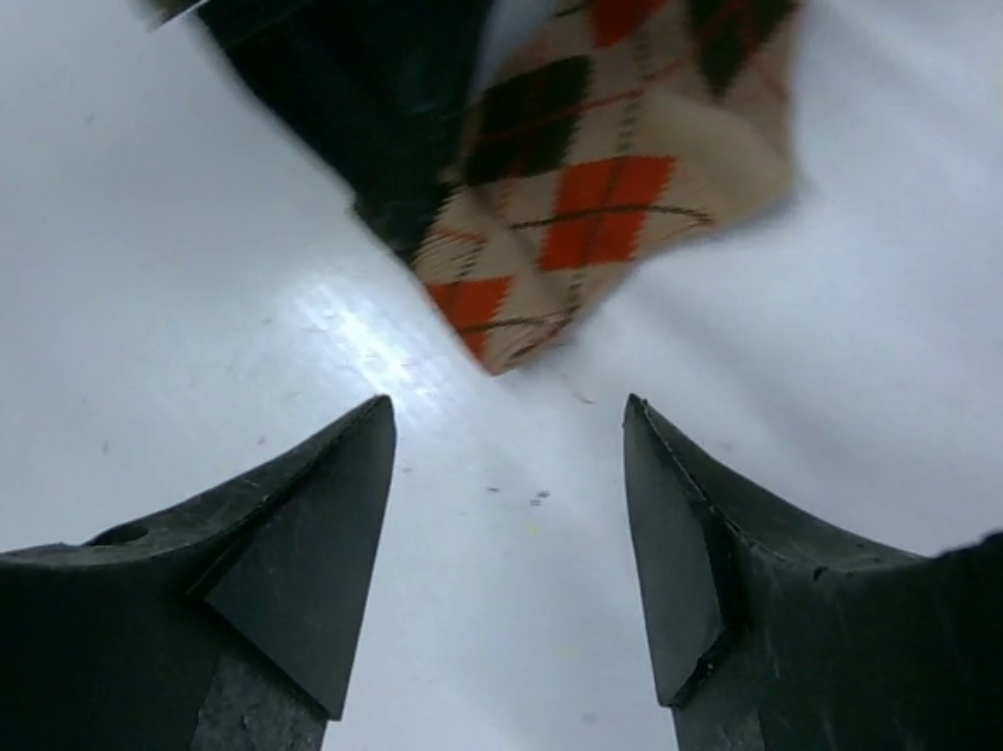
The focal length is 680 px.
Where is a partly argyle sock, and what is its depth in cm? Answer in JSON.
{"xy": [632, 130], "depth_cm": 21.2}
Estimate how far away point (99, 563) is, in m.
0.061
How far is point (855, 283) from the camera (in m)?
0.213
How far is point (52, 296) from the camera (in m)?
0.262
